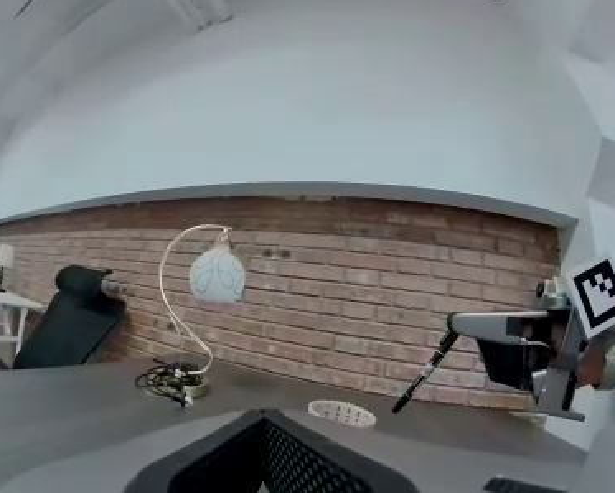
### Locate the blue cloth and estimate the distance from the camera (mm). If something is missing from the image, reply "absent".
absent

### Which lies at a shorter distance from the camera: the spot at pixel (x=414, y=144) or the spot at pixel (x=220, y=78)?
the spot at pixel (x=414, y=144)

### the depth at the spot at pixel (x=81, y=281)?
868 millimeters

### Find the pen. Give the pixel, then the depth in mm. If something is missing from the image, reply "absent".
(x=424, y=375), 258 millimeters

